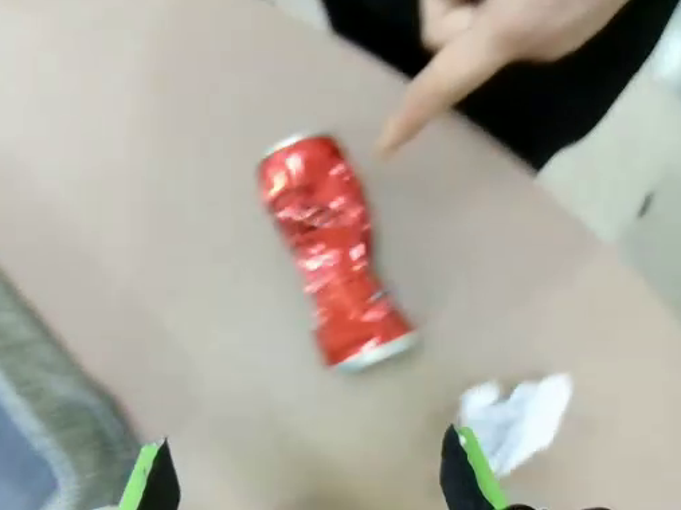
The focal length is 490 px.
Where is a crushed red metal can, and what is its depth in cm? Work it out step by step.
Position in the image: (331, 248)
Edges: (296, 264), (371, 236)
Size in pixels = sqrt((371 - 296)^2 + (264 - 236)^2) = 80 px
Physical size: about 4.1 cm
Distance = focal length * physical size / size in pixels = 490 * 4.1 / 80 = 25.1 cm
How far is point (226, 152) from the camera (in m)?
0.31
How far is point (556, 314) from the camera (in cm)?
26.1
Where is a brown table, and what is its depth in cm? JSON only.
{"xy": [69, 148], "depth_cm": 33.2}
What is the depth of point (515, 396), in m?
0.24
